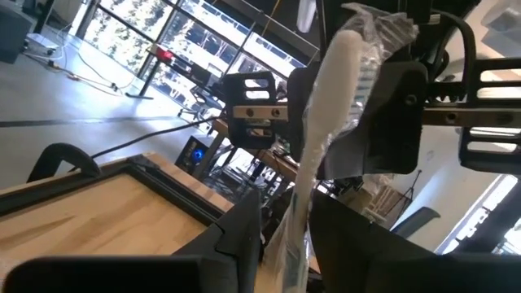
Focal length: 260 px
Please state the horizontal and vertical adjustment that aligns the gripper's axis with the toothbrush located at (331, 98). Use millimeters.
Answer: right 11 millimetres; up 42 millimetres
